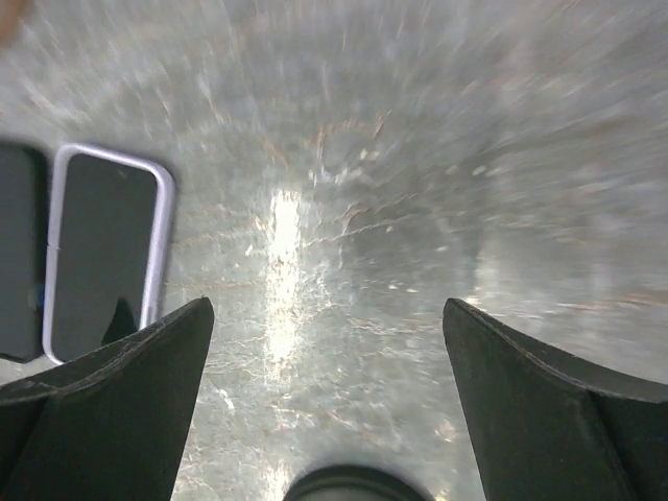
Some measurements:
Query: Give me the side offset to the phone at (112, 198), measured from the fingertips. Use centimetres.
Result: 13.4 cm left
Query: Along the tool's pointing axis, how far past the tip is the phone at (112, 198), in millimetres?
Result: 109 mm
